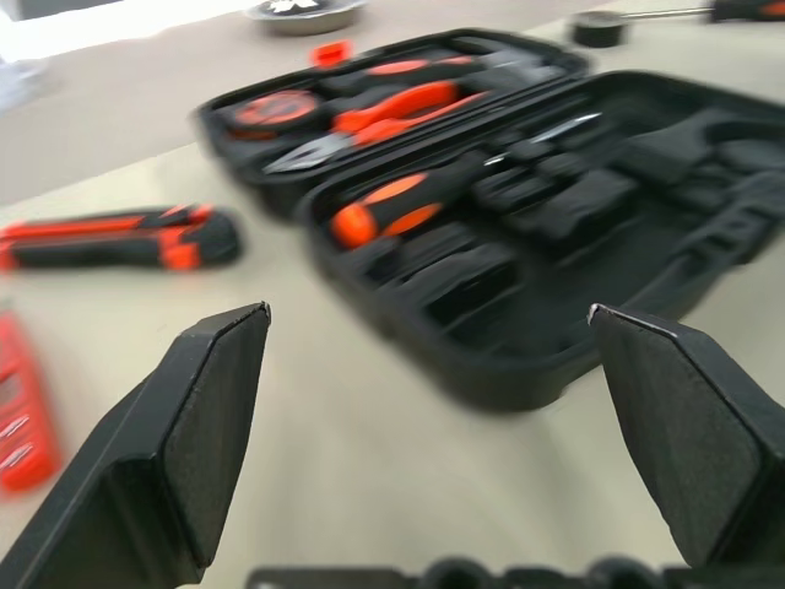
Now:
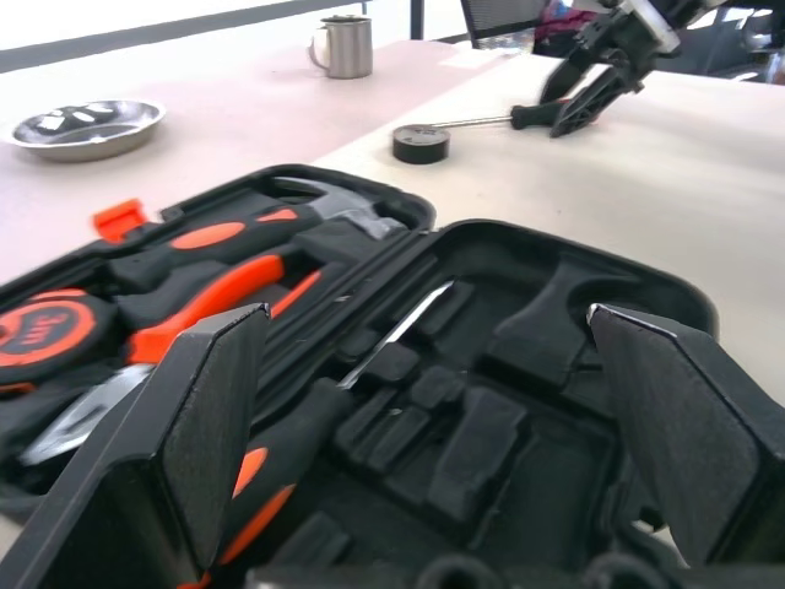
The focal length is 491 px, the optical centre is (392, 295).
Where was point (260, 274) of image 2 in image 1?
[435, 92]
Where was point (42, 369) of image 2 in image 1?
[280, 127]
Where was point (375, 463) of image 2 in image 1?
[503, 202]
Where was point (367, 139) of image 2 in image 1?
[549, 26]
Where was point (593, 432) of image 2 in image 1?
[693, 217]
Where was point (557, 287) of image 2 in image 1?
[697, 120]
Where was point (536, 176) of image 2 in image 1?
[717, 58]
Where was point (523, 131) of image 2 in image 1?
[719, 24]
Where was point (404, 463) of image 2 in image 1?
[523, 209]
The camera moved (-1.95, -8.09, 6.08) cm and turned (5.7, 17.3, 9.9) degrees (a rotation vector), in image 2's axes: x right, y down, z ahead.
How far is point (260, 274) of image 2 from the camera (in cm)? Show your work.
Same point in image 1: (435, 92)
Lens distortion: small
Corrected for the turn = (435, 92) rotated by (-5.7, -17.3, -9.9) degrees = (255, 151)
Disparity in y = 151 - 274 = -123 px
Pixels from centre = 151 - 295 = -144 px
Depth = (focal length × move down - pixels from centre × move ahead) / disparity = (491 × (-8.09) - (-144) × 6.08) / (-123) = (-3972.19 - (-875.52)) / (-123) = -3096.67 / (-123) = 25.2 cm
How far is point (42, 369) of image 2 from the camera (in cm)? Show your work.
Same point in image 1: (280, 127)
Lens distortion: small
Corrected for the turn = (280, 127) rotated by (-5.7, -17.3, -9.9) degrees = (86, 199)
Disparity in y = 199 - 369 = -170 px
Pixels from centre = 199 - 295 = -96 px
Depth = (focal length × move down - pixels from centre × move ahead) / disparity = (491 × (-8.09) - (-96) × 6.08) / (-170) = (-3972.19 - (-583.68)) / (-170) = -3388.51 / (-170) = 19.9 cm
